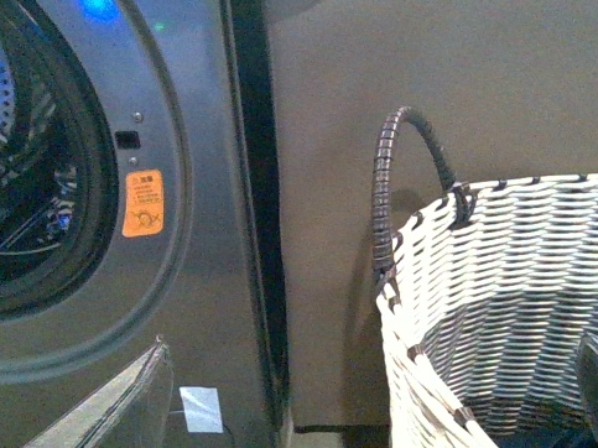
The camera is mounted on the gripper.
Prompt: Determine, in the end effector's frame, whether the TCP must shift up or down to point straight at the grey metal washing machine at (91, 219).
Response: Down.

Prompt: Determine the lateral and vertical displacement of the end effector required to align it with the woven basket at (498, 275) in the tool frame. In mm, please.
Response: 152 mm to the right, 181 mm down.

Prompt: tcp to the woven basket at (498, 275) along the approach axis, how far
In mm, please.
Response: 296 mm.

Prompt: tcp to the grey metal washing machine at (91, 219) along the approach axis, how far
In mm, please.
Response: 317 mm.

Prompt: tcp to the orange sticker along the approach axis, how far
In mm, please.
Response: 311 mm.

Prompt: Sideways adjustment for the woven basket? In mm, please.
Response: 152 mm to the right.

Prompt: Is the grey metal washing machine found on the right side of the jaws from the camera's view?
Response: No.

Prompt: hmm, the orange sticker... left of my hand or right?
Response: Left.

